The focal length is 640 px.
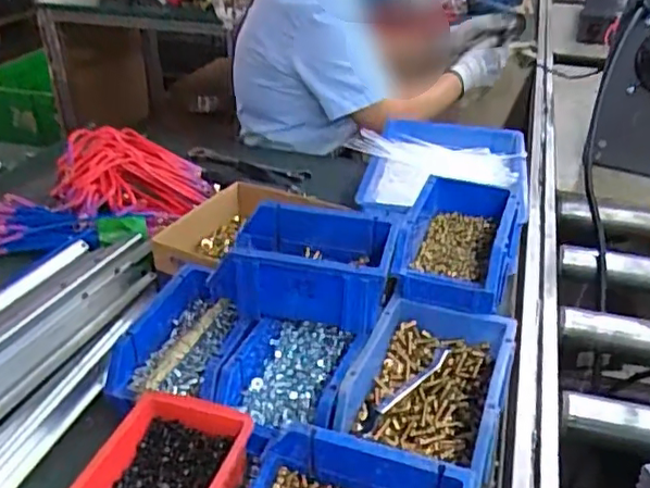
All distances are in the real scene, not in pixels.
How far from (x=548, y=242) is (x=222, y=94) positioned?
1828mm

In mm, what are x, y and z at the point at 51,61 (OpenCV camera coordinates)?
(-902, -603, 2176)

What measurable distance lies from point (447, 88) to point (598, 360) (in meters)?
0.559

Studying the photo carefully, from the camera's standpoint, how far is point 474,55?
1.230 metres

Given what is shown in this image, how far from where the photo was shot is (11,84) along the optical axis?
2.469 metres

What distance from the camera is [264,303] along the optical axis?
0.587m

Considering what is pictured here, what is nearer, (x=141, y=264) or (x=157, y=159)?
(x=141, y=264)

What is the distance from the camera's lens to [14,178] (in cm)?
107.9

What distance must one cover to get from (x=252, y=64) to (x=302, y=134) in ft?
0.519

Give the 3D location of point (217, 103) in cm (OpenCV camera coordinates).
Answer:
(-41.0, -53.8, 250.0)

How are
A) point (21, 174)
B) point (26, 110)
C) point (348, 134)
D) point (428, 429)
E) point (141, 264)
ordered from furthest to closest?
point (26, 110) → point (348, 134) → point (21, 174) → point (141, 264) → point (428, 429)

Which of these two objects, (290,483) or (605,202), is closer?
(290,483)

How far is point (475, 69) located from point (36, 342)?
939 millimetres

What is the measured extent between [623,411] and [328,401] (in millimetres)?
326

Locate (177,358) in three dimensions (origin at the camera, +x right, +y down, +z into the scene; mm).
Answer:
(-130, 101, 575)

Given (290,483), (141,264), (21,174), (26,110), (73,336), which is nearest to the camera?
(290,483)

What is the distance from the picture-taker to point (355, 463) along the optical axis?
472mm

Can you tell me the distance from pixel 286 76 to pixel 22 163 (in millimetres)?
483

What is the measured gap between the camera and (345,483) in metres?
0.485

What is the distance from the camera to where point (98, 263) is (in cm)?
73.3

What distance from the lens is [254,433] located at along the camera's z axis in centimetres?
52.9

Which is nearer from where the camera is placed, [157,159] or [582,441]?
[582,441]

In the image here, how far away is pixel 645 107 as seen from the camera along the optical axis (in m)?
1.011
